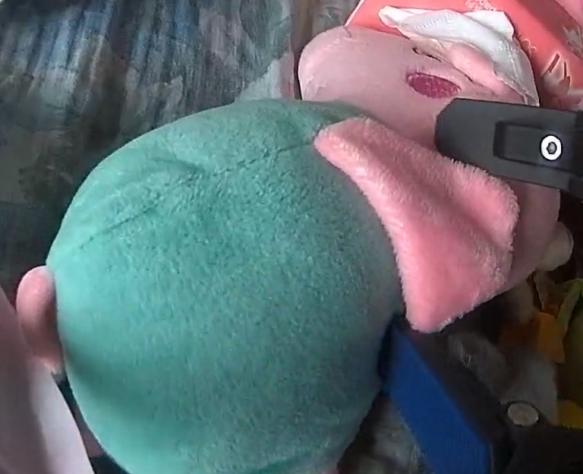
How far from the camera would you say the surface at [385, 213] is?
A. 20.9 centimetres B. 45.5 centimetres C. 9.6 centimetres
C.
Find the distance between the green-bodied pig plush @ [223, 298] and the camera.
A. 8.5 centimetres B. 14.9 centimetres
A.
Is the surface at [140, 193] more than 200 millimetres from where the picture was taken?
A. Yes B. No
B.
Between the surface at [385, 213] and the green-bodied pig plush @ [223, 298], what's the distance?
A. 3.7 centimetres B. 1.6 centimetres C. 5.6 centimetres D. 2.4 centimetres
A.
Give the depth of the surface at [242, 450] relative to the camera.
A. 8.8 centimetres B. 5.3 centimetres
A.
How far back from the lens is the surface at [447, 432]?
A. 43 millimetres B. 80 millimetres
B.
